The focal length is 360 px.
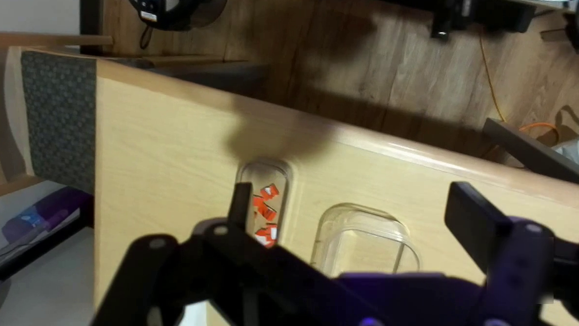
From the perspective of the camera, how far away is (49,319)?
1161 millimetres

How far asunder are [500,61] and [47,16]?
148.2 centimetres

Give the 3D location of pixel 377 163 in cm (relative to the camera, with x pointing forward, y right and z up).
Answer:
(52.3, 12.8, -0.1)

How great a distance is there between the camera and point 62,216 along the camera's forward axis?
137.3cm

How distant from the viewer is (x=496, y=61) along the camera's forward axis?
1.122 metres

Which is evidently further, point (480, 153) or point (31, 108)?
point (480, 153)

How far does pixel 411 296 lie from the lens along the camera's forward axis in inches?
3.52

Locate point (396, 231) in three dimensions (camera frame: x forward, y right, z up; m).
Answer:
(0.535, 0.160, -0.102)

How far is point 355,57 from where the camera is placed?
1.219 meters

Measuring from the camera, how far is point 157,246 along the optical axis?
0.345ft

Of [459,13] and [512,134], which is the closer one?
[459,13]

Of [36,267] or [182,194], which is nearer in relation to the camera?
[182,194]

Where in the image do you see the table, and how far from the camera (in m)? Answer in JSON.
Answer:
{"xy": [167, 152], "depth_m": 0.607}

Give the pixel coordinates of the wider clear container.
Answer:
(366,252)

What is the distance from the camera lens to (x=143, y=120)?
601 millimetres

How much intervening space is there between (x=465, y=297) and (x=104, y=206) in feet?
2.334

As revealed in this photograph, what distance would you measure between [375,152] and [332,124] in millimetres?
74

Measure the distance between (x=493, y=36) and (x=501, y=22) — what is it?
10.3 centimetres

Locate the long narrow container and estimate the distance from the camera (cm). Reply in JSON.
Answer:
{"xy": [264, 170], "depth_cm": 57.0}

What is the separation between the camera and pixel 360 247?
56.5 centimetres
